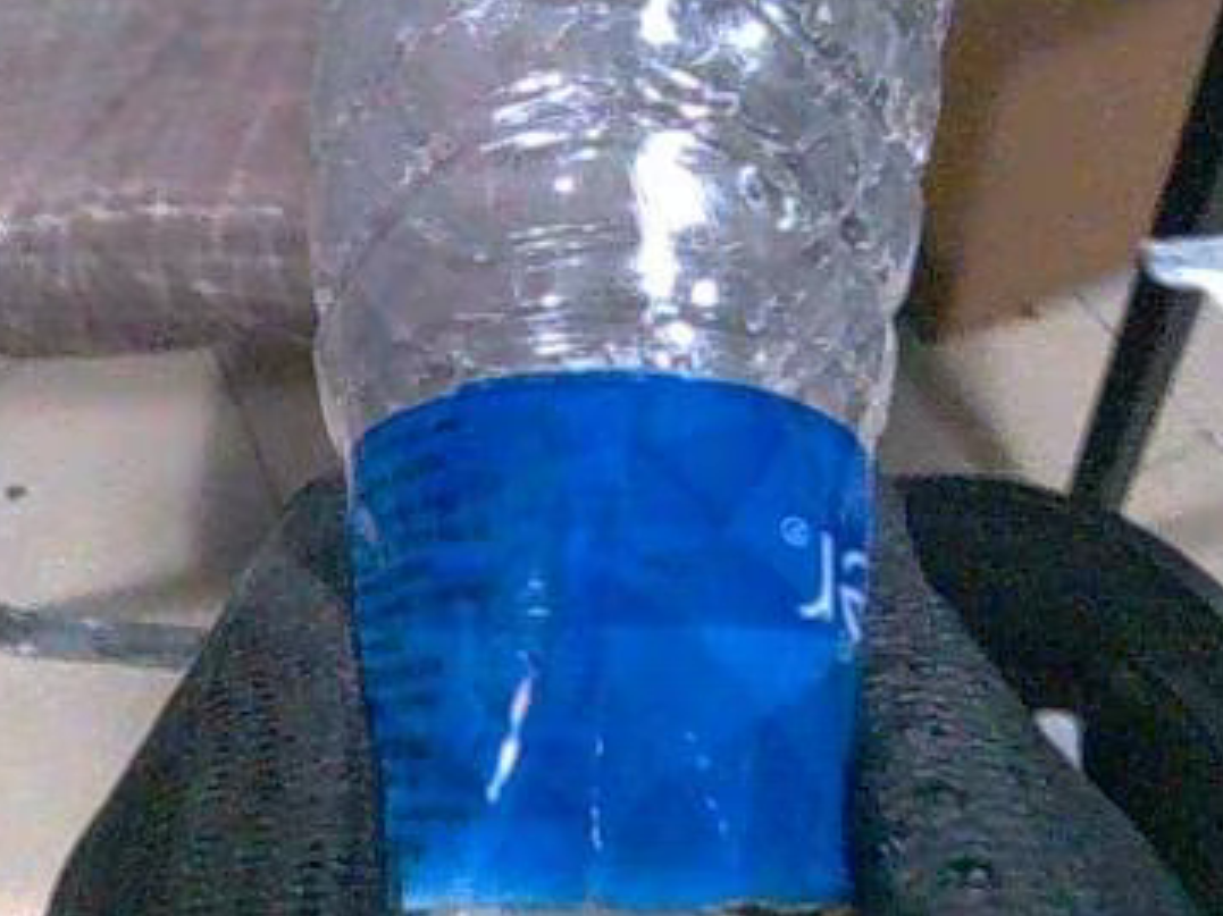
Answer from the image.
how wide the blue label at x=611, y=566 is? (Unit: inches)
Approximately 1.0 inches.

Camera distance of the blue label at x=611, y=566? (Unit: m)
It's about 0.065 metres away.

